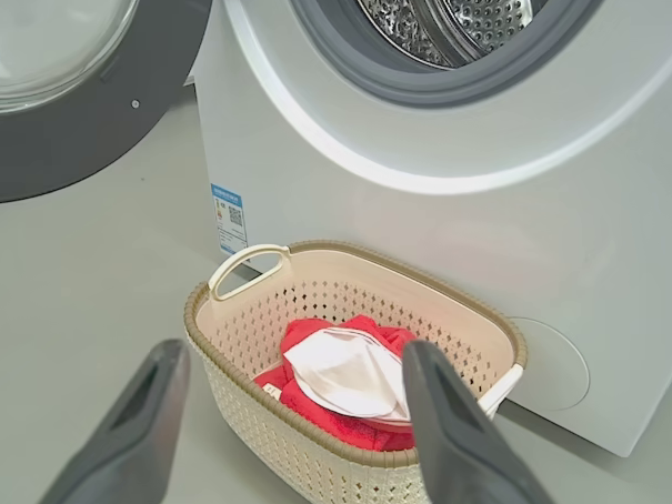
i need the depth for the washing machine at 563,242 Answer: 47.2 centimeters.
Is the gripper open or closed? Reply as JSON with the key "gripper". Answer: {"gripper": "open"}
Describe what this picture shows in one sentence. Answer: A cream laundry basket holding red and white fabric sits on a grey floor in front of a white washing machine with its door open, with two gripper fingers at the bottom of the view.
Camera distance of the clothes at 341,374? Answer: 46.6 centimeters.
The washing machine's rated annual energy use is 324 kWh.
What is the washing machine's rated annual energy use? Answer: The washing machine's rated annual energy use is 324 kWh.
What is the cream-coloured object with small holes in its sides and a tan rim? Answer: It is a laundry basket.
